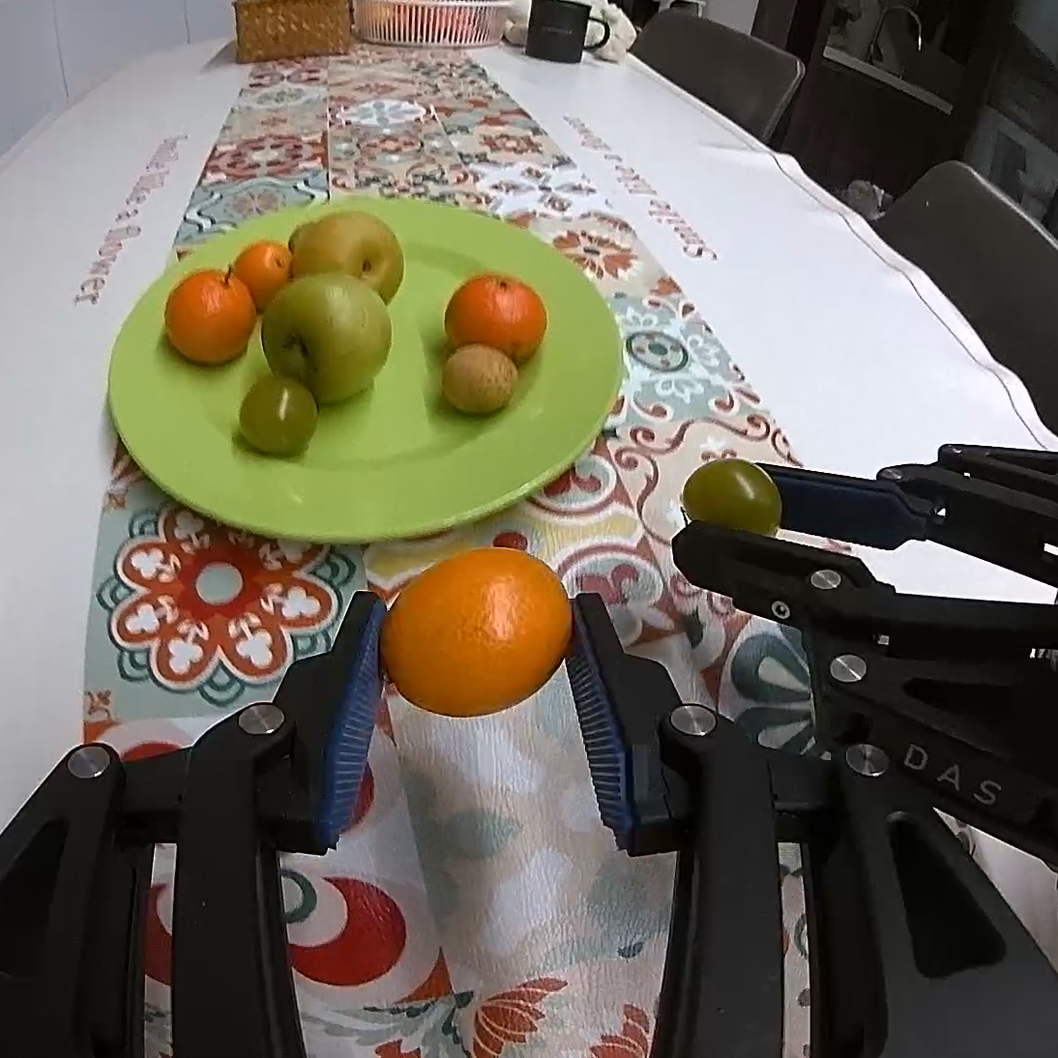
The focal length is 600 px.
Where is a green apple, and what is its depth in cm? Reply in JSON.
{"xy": [324, 326], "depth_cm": 20.0}
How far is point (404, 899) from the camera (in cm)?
12.6
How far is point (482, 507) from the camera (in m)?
0.185
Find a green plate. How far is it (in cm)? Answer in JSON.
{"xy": [388, 466], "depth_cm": 20.5}
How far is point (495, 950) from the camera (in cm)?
11.8
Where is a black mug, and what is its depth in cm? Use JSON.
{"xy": [555, 34], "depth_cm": 67.5}
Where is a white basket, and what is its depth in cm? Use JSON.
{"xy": [388, 16], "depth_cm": 68.1}
